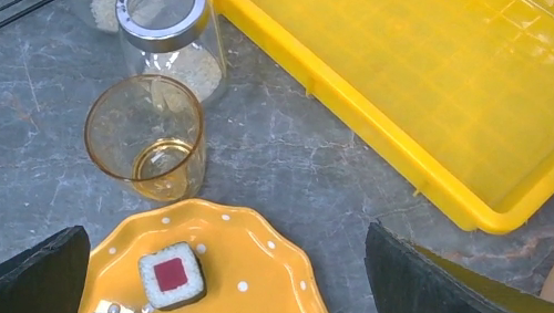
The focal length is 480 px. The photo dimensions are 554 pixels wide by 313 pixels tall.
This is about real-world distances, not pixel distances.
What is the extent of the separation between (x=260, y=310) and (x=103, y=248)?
129 millimetres

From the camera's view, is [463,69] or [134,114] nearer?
[134,114]

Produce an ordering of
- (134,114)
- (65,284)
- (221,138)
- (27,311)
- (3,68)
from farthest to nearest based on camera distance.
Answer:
(3,68) > (221,138) > (134,114) > (65,284) > (27,311)

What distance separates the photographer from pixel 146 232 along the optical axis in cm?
37.2

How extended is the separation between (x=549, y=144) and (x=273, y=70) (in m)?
0.24

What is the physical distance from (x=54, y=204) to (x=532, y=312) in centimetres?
39.0

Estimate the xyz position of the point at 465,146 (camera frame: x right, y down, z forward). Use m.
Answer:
(0.156, -0.008, 0.417)

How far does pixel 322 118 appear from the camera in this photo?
430 millimetres

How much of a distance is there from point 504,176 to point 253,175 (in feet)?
0.67

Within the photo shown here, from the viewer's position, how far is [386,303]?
0.434 ft

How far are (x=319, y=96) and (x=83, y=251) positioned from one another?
310mm

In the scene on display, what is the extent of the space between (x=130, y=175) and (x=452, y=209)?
9.74 inches

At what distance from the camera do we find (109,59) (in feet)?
1.50

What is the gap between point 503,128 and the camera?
424mm

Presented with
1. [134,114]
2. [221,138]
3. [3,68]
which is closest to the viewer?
[134,114]

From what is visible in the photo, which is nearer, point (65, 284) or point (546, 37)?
point (65, 284)

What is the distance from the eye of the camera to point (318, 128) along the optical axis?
0.43 m

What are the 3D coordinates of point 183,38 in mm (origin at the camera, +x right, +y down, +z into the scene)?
(-68, -85, 345)

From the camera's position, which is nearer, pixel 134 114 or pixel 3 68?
pixel 134 114

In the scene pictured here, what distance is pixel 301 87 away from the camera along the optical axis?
0.44 m

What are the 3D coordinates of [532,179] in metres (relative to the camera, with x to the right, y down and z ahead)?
(0.187, 0.018, 0.370)

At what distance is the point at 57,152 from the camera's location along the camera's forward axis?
415 mm

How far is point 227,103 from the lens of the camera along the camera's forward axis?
1.435 ft
